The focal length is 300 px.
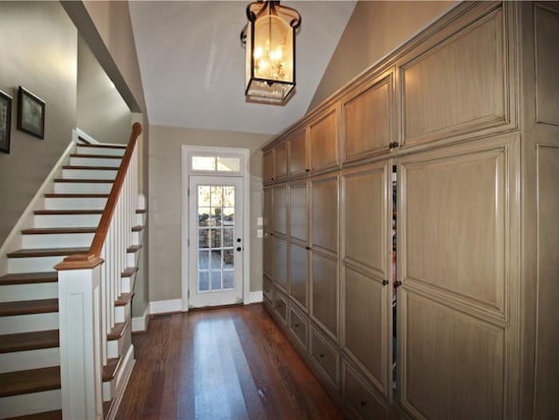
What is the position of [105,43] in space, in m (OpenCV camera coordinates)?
(-1.17, -1.12, 2.04)

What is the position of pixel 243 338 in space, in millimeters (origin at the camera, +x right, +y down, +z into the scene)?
(-409, 1459, 3390)

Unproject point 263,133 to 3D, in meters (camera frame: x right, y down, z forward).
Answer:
(-0.24, -1.17, 4.55)

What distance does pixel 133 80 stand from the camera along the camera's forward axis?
2975mm

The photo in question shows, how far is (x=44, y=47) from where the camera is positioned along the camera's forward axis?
3012mm

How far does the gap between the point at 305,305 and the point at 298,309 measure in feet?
0.71

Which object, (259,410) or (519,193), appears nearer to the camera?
(519,193)

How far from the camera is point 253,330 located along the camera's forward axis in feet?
11.8

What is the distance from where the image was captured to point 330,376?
2385 mm

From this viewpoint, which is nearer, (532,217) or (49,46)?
(532,217)

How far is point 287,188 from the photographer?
3.40 metres

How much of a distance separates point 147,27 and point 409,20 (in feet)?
7.91

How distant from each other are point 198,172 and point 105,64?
82.5 inches

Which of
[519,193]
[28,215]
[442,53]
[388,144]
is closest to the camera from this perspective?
[519,193]

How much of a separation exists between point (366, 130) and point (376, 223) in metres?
0.61

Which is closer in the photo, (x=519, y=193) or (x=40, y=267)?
(x=519, y=193)

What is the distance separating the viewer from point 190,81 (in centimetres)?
361

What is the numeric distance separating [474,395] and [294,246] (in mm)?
2105

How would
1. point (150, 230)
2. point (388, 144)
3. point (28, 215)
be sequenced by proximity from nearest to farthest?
point (388, 144) → point (28, 215) → point (150, 230)

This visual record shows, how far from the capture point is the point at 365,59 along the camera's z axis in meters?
2.92

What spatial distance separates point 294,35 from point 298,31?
5.44 ft

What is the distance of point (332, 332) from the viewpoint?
93.2 inches

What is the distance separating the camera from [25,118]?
2.64m
